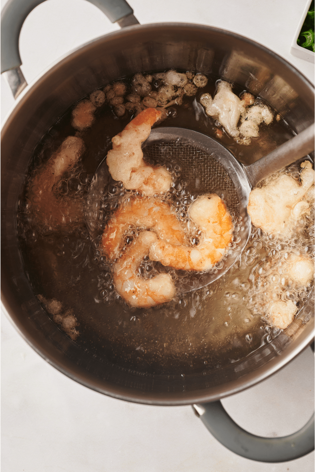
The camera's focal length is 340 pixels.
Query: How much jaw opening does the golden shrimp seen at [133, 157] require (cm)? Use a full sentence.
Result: A grasp on the golden shrimp seen at [133, 157] requires a jaw opening of about 4.0 cm.
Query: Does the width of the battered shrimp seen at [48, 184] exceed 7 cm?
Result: No.
